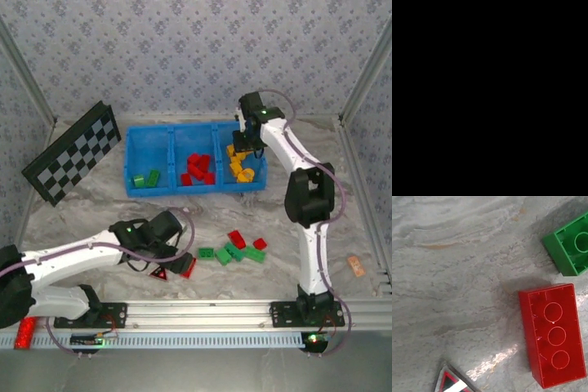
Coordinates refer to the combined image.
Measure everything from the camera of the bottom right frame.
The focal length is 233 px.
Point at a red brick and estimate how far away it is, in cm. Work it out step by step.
Location: (554, 335)
Opposite edges: (525, 340), (580, 332)
Size in the image = sqrt((580 - 525)^2 + (340 - 332)^2) = 56 px
Physical size: about 3.7 cm
Depth = focal length * physical size / size in the image = 233 * 3.7 / 56 = 15.4 cm
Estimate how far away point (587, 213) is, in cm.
14.4
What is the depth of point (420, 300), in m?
0.155
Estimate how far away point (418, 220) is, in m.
0.151
